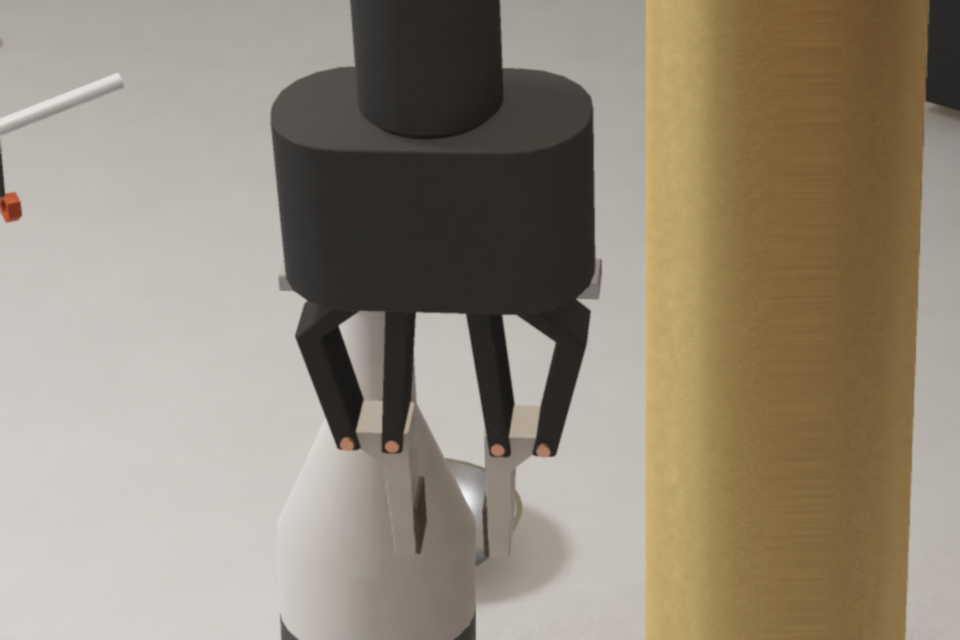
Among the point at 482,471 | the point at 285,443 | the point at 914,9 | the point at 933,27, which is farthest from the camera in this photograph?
the point at 933,27

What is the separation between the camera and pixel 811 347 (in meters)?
0.386

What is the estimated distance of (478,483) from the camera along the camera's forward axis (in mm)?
1298

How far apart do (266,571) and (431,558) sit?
1.206ft

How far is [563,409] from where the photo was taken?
31.03 inches

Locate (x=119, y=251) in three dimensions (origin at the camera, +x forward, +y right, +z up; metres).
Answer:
(1.628, -0.240, 0.046)

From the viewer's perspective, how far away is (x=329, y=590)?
0.906 meters

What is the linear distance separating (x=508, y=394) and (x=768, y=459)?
1.353 ft

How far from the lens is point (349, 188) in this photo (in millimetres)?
731

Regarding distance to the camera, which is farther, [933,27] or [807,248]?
[933,27]

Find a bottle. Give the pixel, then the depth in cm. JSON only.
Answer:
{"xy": [355, 539], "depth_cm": 90.0}

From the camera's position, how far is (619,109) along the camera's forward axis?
73.73 inches

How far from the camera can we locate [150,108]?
1873mm

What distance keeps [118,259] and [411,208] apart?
91.0 centimetres

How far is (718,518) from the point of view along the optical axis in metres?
0.398

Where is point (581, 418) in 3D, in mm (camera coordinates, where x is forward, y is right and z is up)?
(1413, 59, -57)

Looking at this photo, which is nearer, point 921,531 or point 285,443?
point 921,531

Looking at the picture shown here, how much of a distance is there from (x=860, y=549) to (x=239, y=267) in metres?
1.227
